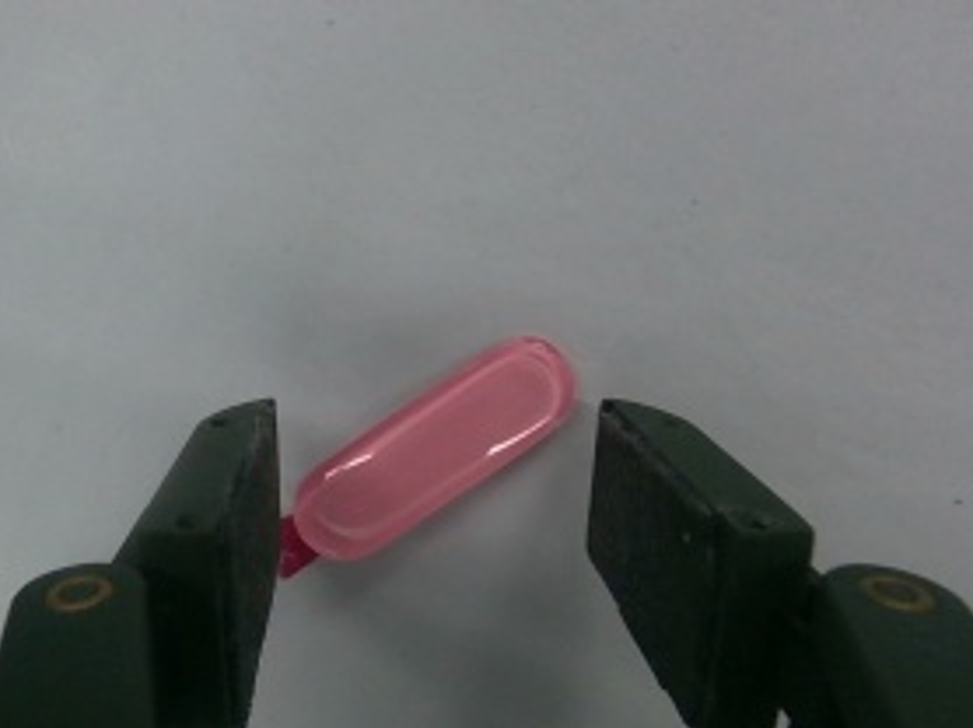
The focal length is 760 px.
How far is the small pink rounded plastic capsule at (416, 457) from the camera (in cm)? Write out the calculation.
Physical size ≈ 1.5 cm
Edges: (390, 417), (446, 502)
Apparent size = sqrt((446 - 390)^2 + (502 - 417)^2) = 102 px
Distance from the camera = focal length * physical size / apparent size = 760 * 1.5 / 102 = 11.2 cm
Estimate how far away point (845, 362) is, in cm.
10.6
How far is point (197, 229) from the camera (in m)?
0.121
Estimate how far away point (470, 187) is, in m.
0.113
